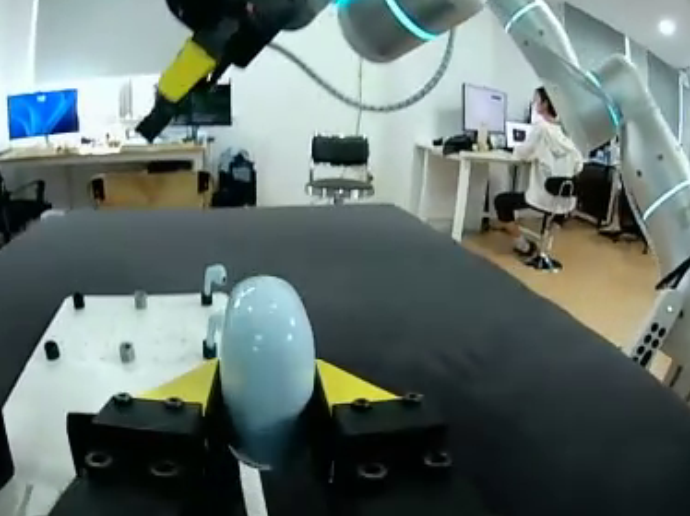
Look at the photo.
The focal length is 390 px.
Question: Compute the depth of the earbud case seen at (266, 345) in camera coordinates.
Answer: Its depth is about 9.3cm.

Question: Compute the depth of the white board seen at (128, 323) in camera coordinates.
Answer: Its depth is about 28.4cm.

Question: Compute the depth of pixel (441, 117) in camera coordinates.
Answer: Its depth is about 278.1cm.

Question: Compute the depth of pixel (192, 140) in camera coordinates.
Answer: Its depth is about 202.4cm.

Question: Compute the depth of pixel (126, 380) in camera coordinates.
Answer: Its depth is about 22.0cm.

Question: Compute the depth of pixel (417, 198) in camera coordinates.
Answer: Its depth is about 292.6cm.

